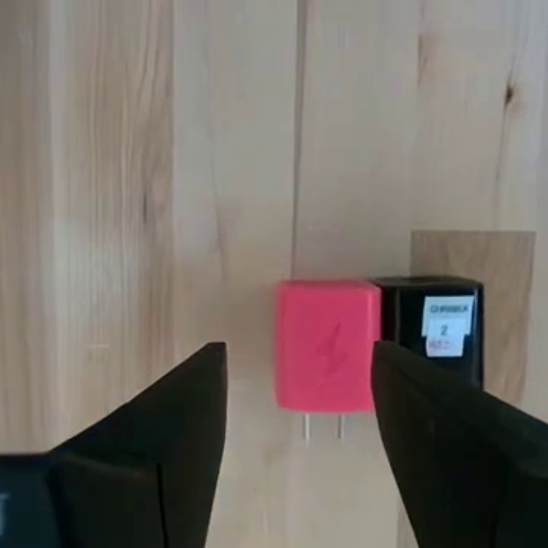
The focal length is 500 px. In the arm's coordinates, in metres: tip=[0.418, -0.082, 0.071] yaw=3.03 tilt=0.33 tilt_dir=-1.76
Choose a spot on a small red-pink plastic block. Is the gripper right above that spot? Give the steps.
Small red-pink plastic block: at (326, 346)
Where the gripper would land: (289, 337)
Error right in the picture ≈ 0.011 m
Error up in the picture ≈ -0.003 m
Picture right, in the arm's axes = (cos(yaw), sin(yaw)) = (cos(3.03), sin(3.03)) = (-0.994, 0.111)
Picture up, in the arm's axes = (-sin(yaw), cos(yaw)) = (-0.111, -0.994)
Move = error right · picture right + error up · picture up = 0.011 · (-0.994, 0.111) + (-0.003) · (-0.111, -0.994) = (-0.011, 0.004) m
Target = tip + move = (0.418, -0.082) + (-0.011, 0.004) = (0.407, -0.078) m
Length of the move = √((-0.011)² + 0.004²) = 0.012 m
Lined up (within 0.02 m)? 0.012 < 0.02, so yes
